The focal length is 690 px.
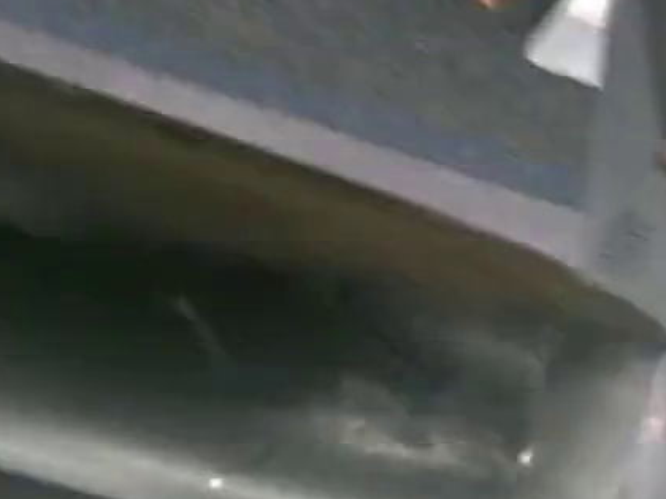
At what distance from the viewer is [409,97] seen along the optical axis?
144.1 centimetres

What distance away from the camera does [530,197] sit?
1.689 meters

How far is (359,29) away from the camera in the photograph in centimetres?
131.0

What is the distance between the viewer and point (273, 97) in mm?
1450

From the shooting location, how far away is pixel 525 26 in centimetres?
127.4

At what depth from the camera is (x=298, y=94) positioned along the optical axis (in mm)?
1444

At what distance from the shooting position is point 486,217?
1.704 m

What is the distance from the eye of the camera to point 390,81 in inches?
55.56
